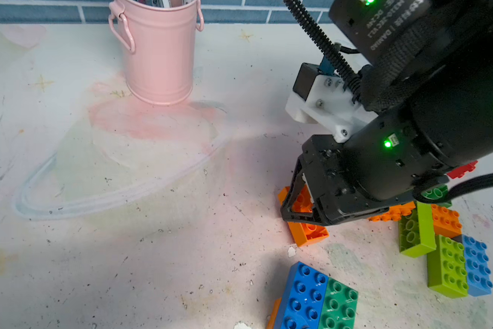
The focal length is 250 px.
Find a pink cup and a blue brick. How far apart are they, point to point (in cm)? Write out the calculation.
Pink cup: at (156, 31), depth: about 26.7 cm
Blue brick: at (302, 299), depth: about 22.9 cm
Difference across the image: about 28.8 cm
Depth difference = 26.7 - 22.9 = 3.8 cm
Straight-line distance = sqrt(difference across the image^2 + depth difference^2) = sqrt(28.8^2 + 3.8^2) = 29.0 cm
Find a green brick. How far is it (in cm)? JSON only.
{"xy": [445, 259], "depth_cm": 30.4}
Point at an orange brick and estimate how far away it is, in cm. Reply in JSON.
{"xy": [447, 226], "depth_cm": 32.4}
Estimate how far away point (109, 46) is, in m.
0.378
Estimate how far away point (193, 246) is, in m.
0.273
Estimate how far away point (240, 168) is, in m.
0.327
